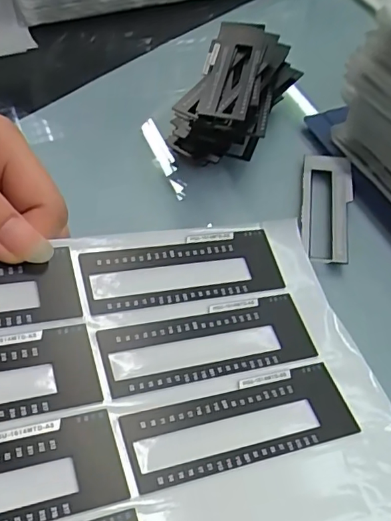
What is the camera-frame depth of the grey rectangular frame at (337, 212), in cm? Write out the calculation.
Edge pixels: (328, 155), (323, 263)
Actual size parallel to the image plane ≈ 6.3 cm
Apparent size = √((328 − 323)² + (263 − 155)²) = 108 px
Focal length ≈ 520 px
Distance = focal length × actual size ÷ apparent size = 520 × 6.3 ÷ 108 = 30.3 cm
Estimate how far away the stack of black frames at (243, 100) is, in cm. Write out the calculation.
Edge pixels: (264, 24), (187, 156)
Actual size parallel to the image plane ≈ 9.6 cm
Apparent size = √((264 − 187)² + (156 − 24)²) = 153 px
Distance = focal length × actual size ÷ apparent size = 520 × 9.6 ÷ 153 = 32.6 cm
